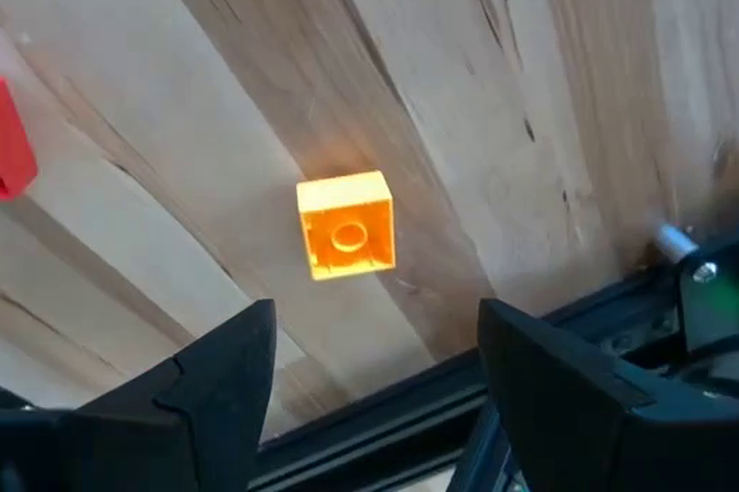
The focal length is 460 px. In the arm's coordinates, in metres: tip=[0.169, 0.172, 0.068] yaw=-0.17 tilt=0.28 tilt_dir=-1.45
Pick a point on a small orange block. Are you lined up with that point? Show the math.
Small orange block: pixel (344, 202)
Spot straight below the gripper: (356, 189)
Offset right in the image ≈ -0.004 m
Offset up in the image ≈ -0.002 m
Image right, in the arm's axes = (cos(yaw), sin(yaw)) = (cos(-0.17), sin(-0.17)) = (0.986, -0.169)
Image up, in the arm's axes = (-sin(yaw), cos(yaw)) = (0.169, 0.986)
Move = offset right × image right + offset up × image up = -0.004 × (0.986, -0.169) + (-0.002) × (0.169, 0.986) = (-0.004, -0.001) m
Goal = tip + move = (0.169, 0.172) + (-0.004, -0.001) = (0.165, 0.171) m
Length of the move = √((-0.004)² + (-0.001)²) = 0.004 m
Lined up (within 0.02 m)? 0.004 < 0.02, so yes
